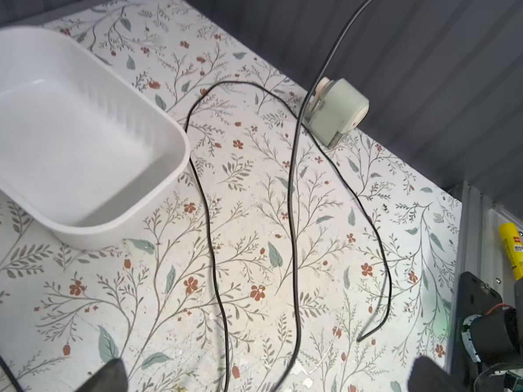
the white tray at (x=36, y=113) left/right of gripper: left
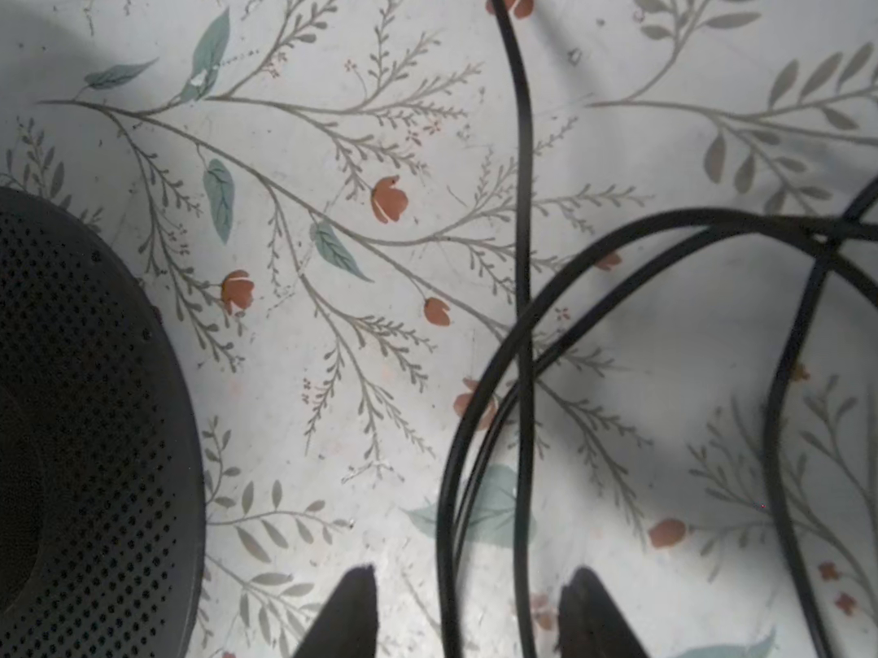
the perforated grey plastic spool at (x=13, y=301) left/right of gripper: left
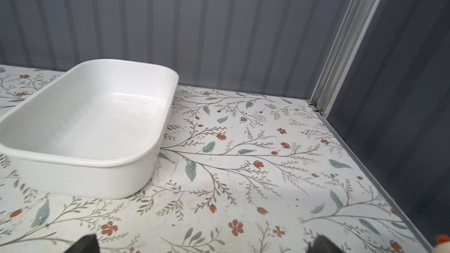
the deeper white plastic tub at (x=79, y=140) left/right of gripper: left
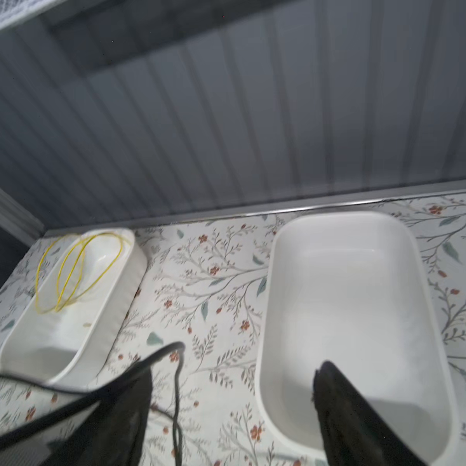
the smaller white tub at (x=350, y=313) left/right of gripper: right
